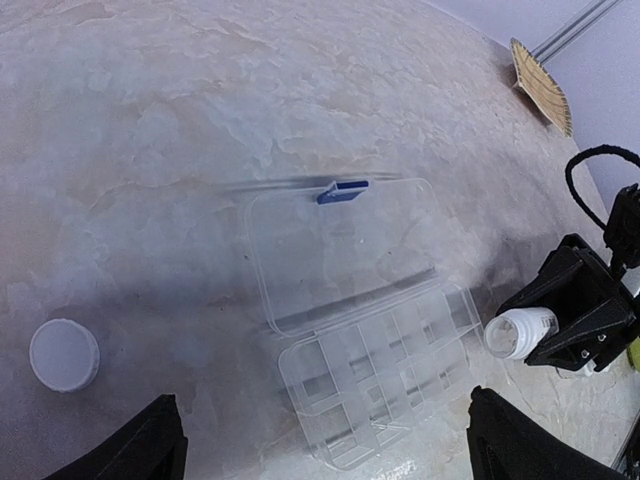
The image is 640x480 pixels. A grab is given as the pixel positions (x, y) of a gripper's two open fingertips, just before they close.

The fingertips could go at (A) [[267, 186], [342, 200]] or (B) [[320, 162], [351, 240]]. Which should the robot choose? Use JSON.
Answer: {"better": "B", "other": "finger_hits_object"}

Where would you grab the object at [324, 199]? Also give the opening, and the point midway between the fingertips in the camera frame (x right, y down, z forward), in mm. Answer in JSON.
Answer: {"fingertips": [[329, 180], [343, 223]], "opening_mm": 28, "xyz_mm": [9, -23, 203]}

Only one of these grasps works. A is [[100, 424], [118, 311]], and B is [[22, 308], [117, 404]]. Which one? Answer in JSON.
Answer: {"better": "B", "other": "slips"}

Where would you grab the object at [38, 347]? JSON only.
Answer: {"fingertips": [[58, 414], [79, 299]]}

